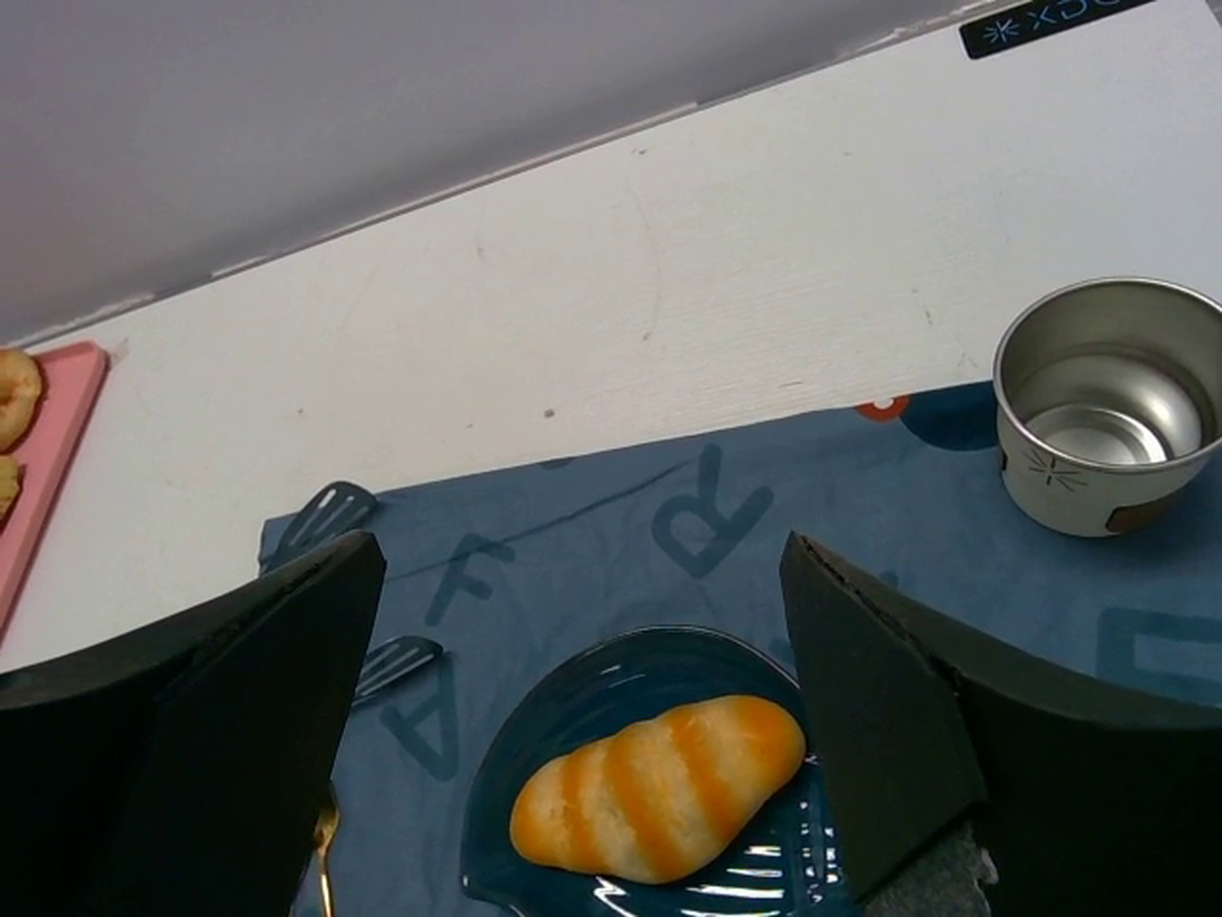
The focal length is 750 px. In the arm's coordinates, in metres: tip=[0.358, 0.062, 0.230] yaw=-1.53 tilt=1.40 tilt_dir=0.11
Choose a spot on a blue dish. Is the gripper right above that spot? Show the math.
Blue dish: pixel (778, 868)
Going straight down, the gripper lands at: (773, 715)
Offset right in the picture ~ -0.007 m
Offset up in the picture ~ -0.055 m
Picture right, in the arm's axes = (cos(yaw), sin(yaw)) = (cos(-1.53), sin(-1.53)) = (0.041, -0.999)
Picture up, in the arm's axes = (-sin(yaw), cos(yaw)) = (0.999, 0.041)
Move = offset right * picture right + offset up * picture up = -0.007 * (0.041, -0.999) + (-0.055) * (0.999, 0.041) = (-0.055, 0.005) m
Goal = tip + move = (0.358, 0.062) + (-0.055, 0.005) = (0.303, 0.067) m
Length of the move = sqrt((-0.055)**2 + 0.005**2) = 0.055 m
Lined up (within 0.02 m)? 0.055 >= 0.02, so no
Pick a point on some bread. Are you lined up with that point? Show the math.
Bread: pixel (642, 807)
Going straight down, the gripper lands at: (773, 715)
Offset right in the picture ~ -0.052 m
Offset up in the picture ~ -0.034 m
Picture right, in the arm's axes = (cos(yaw), sin(yaw)) = (cos(-1.53), sin(-1.53)) = (0.041, -0.999)
Picture up, in the arm's axes = (-sin(yaw), cos(yaw)) = (0.999, 0.041)
Move = offset right * picture right + offset up * picture up = -0.052 * (0.041, -0.999) + (-0.034) * (0.999, 0.041) = (-0.036, 0.051) m
Goal = tip + move = (0.358, 0.062) + (-0.036, 0.051) = (0.322, 0.113) m
Length of the move = sqrt((-0.036)**2 + 0.051**2) = 0.062 m
Lined up (within 0.02 m)? 0.062 >= 0.02, so no
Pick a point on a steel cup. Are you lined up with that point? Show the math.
Steel cup: pixel (1110, 367)
Going straight down, the gripper lands at: (773, 715)
Offset right in the picture ~ 0.151 m
Offset up in the picture ~ 0.124 m
Picture right, in the arm's axes = (cos(yaw), sin(yaw)) = (cos(-1.53), sin(-1.53)) = (0.041, -0.999)
Picture up, in the arm's axes = (-sin(yaw), cos(yaw)) = (0.999, 0.041)
Move = offset right * picture right + offset up * picture up = 0.151 * (0.041, -0.999) + 0.124 * (0.999, 0.041) = (0.130, -0.146) m
Goal = tip + move = (0.358, 0.062) + (0.130, -0.146) = (0.488, -0.084) m
Length of the move = sqrt(0.130**2 + (-0.146)**2) = 0.195 m
Lined up (within 0.02 m)? 0.195 >= 0.02, so no
